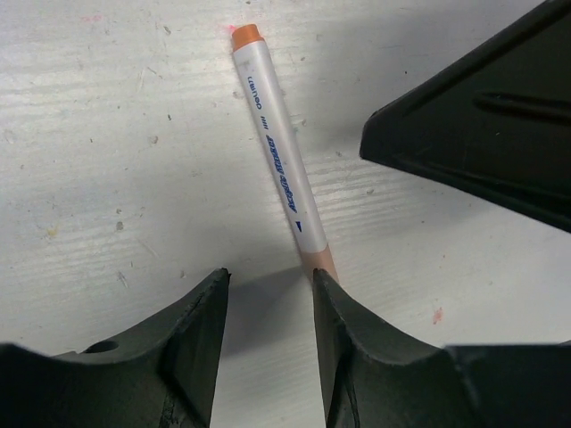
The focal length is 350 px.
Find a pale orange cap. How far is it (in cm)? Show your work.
Position in the image: (319, 260)
Endpoints: (304, 269), (333, 263)
Span in pixels = √((333 - 304)² + (269 - 263)²) = 30 px
Actual span ≈ 1.3 cm
Depth = focal length · actual span / span in pixels = 350 · 1.3 / 30 = 15.2 cm
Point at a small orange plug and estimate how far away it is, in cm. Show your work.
Position in the image: (247, 36)
Endpoints: (232, 41), (258, 31)
Span in pixels = √((258 - 232)² + (41 - 31)²) = 28 px
Actual span ≈ 1.1 cm
Depth = focal length · actual span / span in pixels = 350 · 1.1 / 28 = 13.8 cm
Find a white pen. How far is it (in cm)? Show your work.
Position in the image: (278, 143)
Endpoints: (242, 27), (313, 254)
Span in pixels = √((313 - 242)² + (254 - 27)²) = 238 px
Actual span ≈ 9.6 cm
Depth = focal length · actual span / span in pixels = 350 · 9.6 / 238 = 14.1 cm
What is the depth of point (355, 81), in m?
0.149
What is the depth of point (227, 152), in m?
0.141
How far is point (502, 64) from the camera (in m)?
0.083
